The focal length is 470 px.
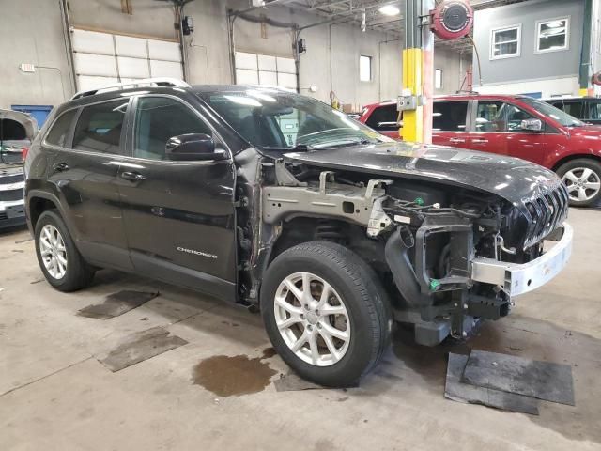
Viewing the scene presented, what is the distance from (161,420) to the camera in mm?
2264

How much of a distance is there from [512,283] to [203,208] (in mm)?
1717

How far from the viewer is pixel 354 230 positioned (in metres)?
2.52

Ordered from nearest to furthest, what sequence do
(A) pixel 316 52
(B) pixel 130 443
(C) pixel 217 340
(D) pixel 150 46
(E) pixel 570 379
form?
(B) pixel 130 443 → (E) pixel 570 379 → (C) pixel 217 340 → (D) pixel 150 46 → (A) pixel 316 52

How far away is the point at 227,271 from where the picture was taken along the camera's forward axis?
2797 millimetres

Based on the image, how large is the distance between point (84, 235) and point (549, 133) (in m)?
6.66

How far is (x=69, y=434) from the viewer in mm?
2191

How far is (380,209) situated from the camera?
7.19 feet

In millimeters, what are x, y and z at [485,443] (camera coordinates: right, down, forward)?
(796, 937, 2020)

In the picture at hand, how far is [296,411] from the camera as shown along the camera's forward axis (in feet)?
7.54

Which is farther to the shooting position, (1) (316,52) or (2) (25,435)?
(1) (316,52)

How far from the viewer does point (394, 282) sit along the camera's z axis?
2.27 meters

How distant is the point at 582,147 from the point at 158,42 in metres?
11.5

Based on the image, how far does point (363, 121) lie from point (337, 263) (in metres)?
6.37

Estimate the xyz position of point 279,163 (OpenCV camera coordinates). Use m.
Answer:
(-0.12, -0.34, 2.58)

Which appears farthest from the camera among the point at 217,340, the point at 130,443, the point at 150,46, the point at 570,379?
the point at 150,46

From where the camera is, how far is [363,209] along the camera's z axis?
2.23m

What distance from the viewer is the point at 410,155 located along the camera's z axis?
255 centimetres

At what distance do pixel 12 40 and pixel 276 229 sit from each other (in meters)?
11.7

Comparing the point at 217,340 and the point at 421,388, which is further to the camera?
the point at 217,340

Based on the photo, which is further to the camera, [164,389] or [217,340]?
[217,340]

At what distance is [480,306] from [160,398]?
1.68m

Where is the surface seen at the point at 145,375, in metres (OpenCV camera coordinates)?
(-0.89, 0.86, 2.69)
